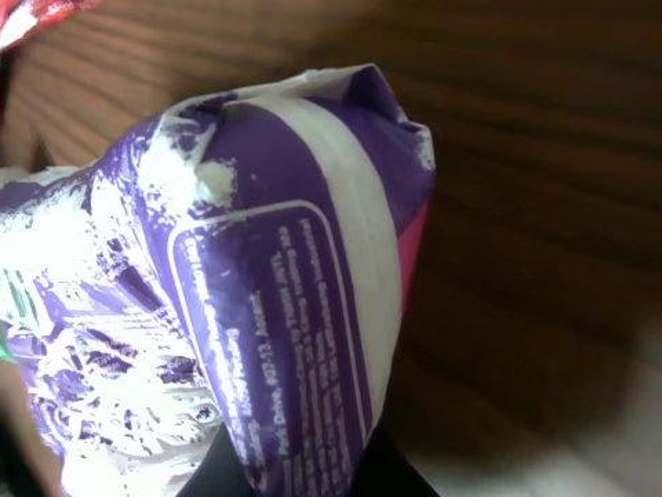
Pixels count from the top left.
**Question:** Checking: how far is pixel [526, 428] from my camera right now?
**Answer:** 10.2 centimetres

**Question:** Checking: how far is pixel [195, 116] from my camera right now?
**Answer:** 6.3 centimetres

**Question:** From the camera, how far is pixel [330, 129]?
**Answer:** 6.7 centimetres

